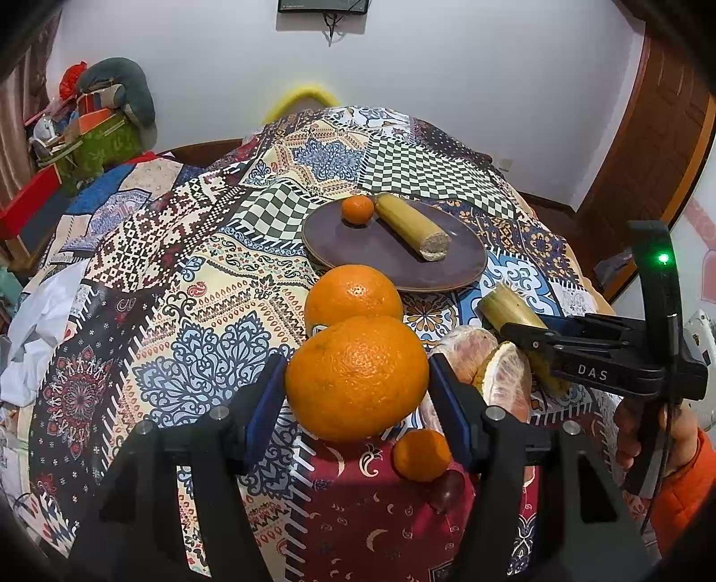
If objects were handed over in order from the top of the image to the bottom, which of the small mandarin at (x=357, y=209) or the small tangerine at (x=422, y=455) would be handed over last?
The small tangerine
Using a depth slice that isolates whichever of the small tangerine at (x=422, y=455) and the small mandarin at (x=357, y=209) is nearer, would the slice contain the small mandarin at (x=357, y=209)?
No
